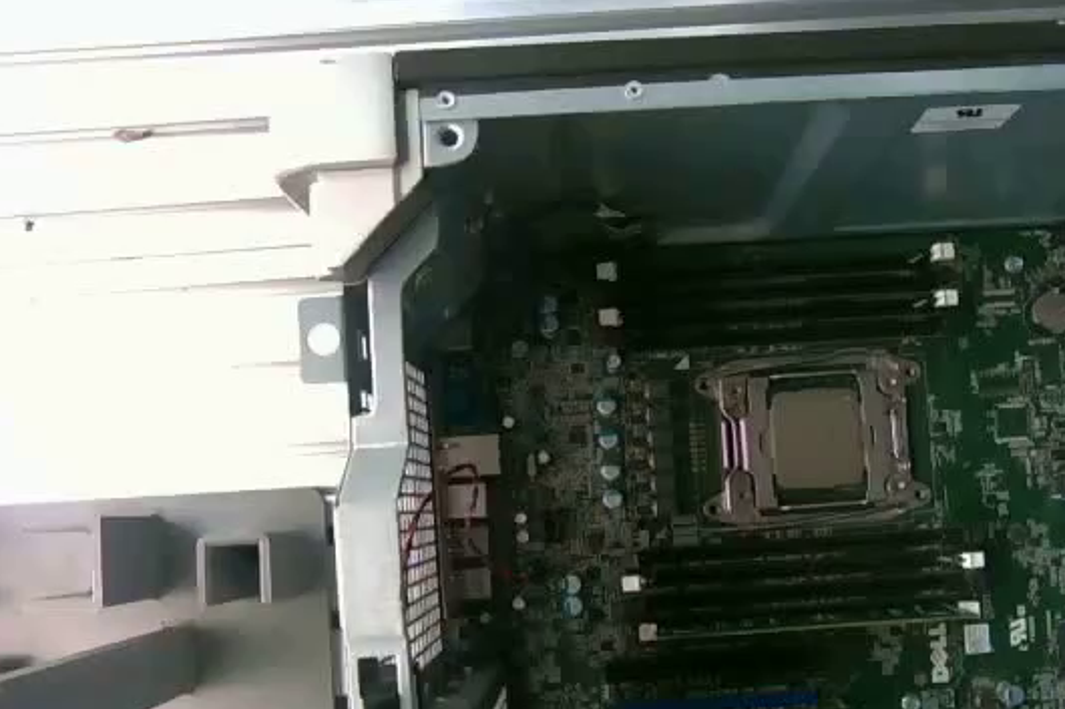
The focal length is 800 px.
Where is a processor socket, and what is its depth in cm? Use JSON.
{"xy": [814, 422], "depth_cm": 35.3}
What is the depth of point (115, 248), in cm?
37.4
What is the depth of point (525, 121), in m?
0.22
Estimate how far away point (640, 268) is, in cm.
36.0
